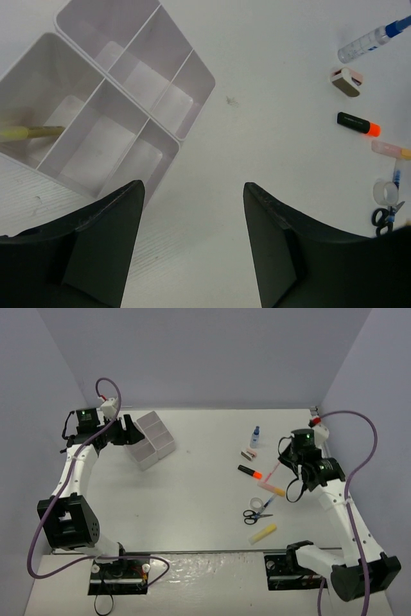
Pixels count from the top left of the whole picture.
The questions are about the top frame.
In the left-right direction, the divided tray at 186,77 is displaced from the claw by 1.6 cm left.
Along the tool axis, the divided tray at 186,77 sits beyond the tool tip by 20.4 cm.
